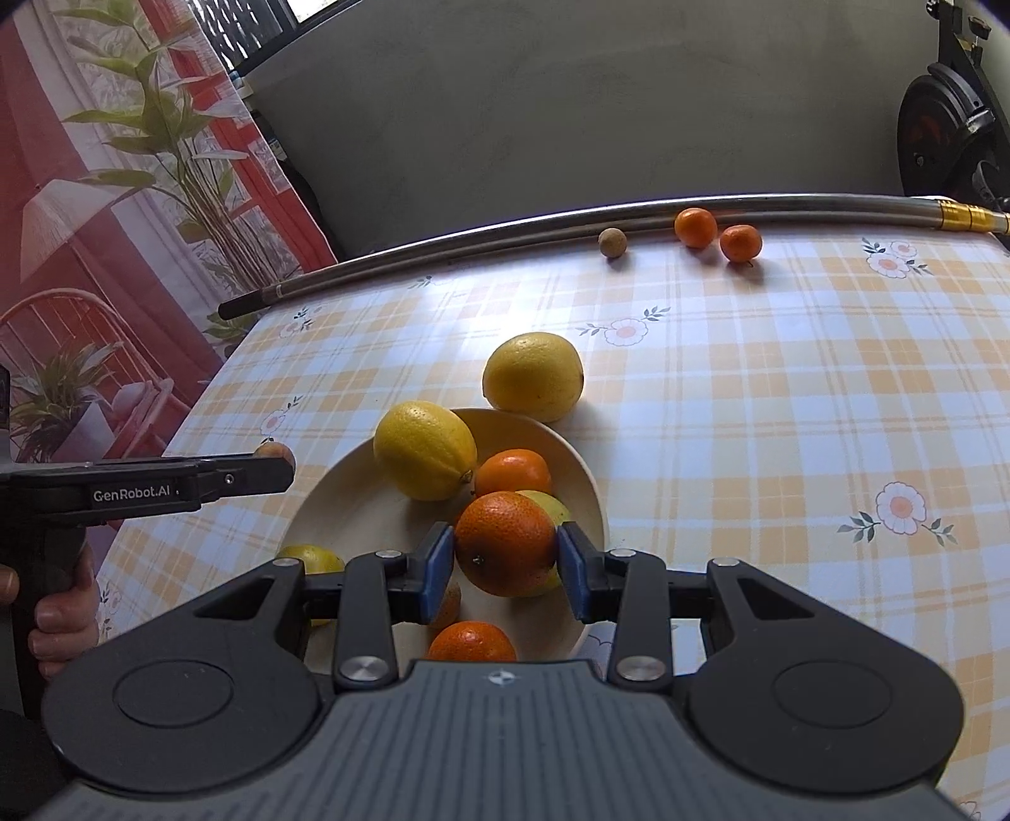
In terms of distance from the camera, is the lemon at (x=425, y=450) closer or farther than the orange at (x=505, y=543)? farther
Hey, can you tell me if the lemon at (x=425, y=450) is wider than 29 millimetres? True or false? true
